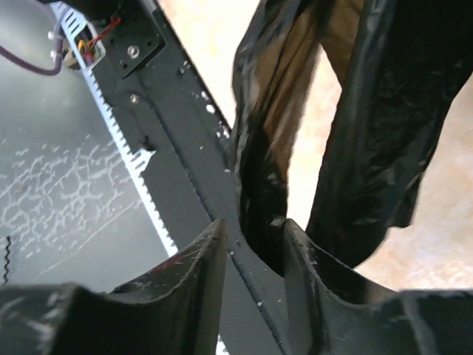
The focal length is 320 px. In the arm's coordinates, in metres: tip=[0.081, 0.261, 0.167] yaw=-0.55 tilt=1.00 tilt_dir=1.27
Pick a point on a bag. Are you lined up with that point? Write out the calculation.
Bag: pixel (380, 158)
Spot straight below the gripper: (254, 223)
Error right in the image ≈ 0.057 m
Error up in the image ≈ 0.026 m
Image right, in the arm's axes = (cos(yaw), sin(yaw)) = (cos(-0.55), sin(-0.55)) = (0.853, -0.523)
Image up, in the arm's axes = (-sin(yaw), cos(yaw)) = (0.523, 0.853)
Move = error right * image right + error up * image up = 0.057 * (0.853, -0.523) + 0.026 * (0.523, 0.853) = (0.062, -0.008) m
Target = tip + move = (0.081, 0.261) + (0.062, -0.008) = (0.143, 0.253) m
Length of the move = sqrt(0.062^2 + (-0.008)^2) = 0.063 m
Lined up (within 0.02 m)? 0.063 >= 0.02, so no
